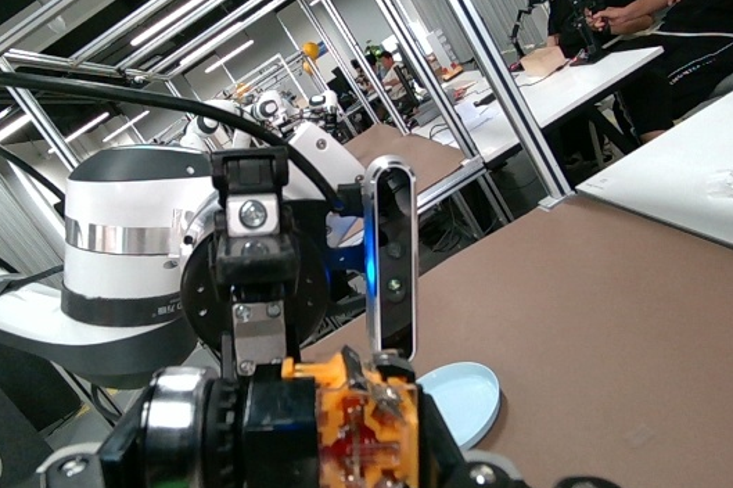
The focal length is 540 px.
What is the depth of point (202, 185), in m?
0.31
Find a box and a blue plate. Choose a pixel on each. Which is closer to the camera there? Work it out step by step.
Box: pixel (542, 60), depth ≈ 240.7 cm
Blue plate: pixel (466, 390), depth ≈ 80.0 cm
Depths: 80.0 < 240.7
Answer: blue plate
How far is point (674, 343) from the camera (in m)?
0.67
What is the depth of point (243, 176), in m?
0.18
